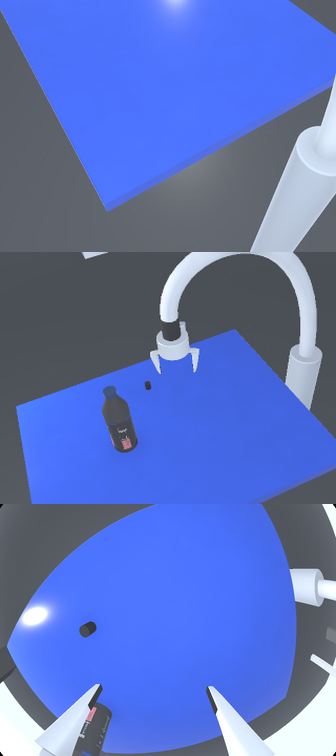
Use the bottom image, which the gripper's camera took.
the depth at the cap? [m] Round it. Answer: approx. 0.14 m
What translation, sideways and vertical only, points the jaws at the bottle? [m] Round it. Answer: 0.12 m left; 0.14 m down
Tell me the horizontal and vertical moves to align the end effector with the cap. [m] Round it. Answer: 0.09 m left; 0.03 m up
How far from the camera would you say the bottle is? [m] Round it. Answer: approx. 0.15 m
